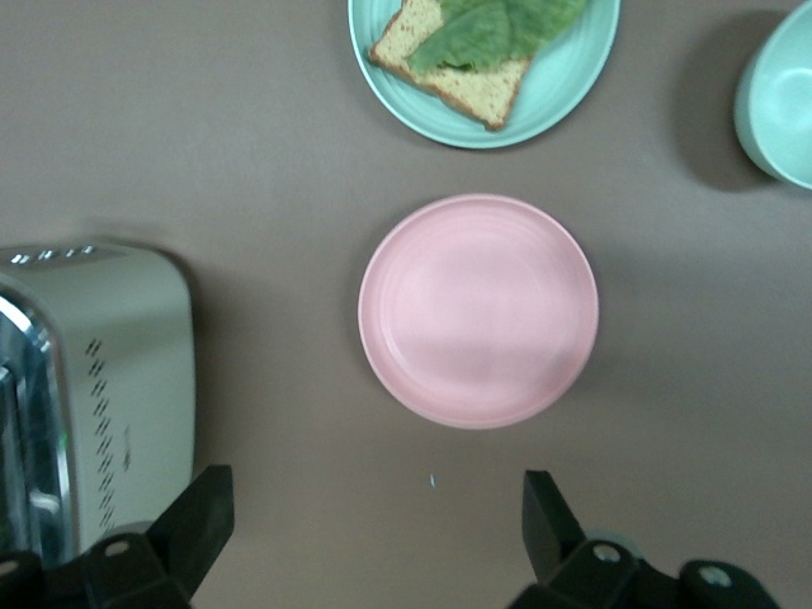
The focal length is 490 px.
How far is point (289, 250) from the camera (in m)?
0.426
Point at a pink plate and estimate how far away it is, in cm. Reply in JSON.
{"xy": [477, 305], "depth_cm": 42.9}
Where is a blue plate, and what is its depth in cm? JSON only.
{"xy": [565, 69], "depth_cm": 37.6}
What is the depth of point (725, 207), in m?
0.402
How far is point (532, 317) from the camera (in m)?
0.428
